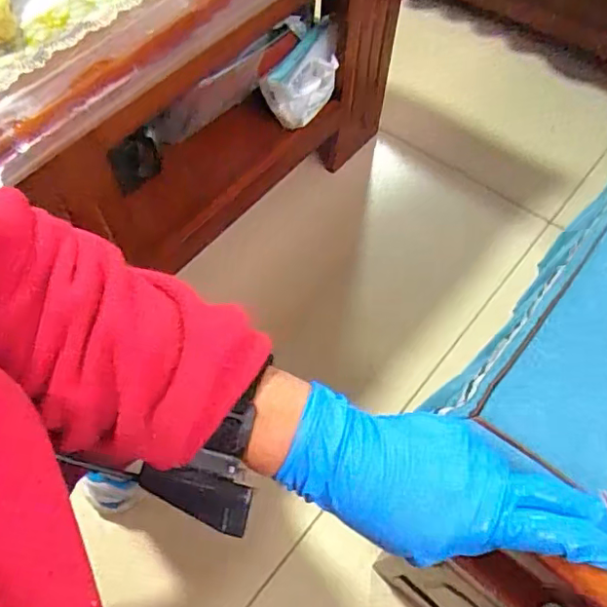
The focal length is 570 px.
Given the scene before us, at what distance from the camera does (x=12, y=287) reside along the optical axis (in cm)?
27.0

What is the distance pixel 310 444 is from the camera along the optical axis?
12.97 inches

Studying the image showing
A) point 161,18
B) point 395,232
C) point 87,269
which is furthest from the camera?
point 395,232

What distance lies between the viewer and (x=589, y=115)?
1.268 meters

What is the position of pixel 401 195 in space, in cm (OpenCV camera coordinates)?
(17.9, -20.1, 106.2)

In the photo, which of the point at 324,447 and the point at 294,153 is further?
the point at 294,153

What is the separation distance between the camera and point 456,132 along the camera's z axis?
42.29 inches

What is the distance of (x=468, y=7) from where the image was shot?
116.0 cm

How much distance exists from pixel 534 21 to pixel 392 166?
1.350 ft

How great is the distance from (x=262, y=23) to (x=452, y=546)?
1.724ft

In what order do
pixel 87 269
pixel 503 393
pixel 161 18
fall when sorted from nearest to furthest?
1. pixel 87 269
2. pixel 503 393
3. pixel 161 18

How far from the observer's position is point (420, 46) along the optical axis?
4.291 feet

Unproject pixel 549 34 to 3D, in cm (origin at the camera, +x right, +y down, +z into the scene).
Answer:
(48.4, -53.5, 114.9)

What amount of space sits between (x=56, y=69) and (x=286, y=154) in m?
0.427

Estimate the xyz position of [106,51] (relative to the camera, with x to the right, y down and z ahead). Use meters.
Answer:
(-0.183, -0.235, 0.506)

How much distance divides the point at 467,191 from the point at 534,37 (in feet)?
1.323

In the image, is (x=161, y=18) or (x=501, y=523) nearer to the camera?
(x=501, y=523)

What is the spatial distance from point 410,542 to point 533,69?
3.917 ft

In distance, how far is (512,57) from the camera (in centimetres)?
124.5

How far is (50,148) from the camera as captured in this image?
49.2 cm

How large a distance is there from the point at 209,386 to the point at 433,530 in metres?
0.149

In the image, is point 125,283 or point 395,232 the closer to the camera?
point 125,283

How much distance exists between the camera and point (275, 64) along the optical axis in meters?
0.816
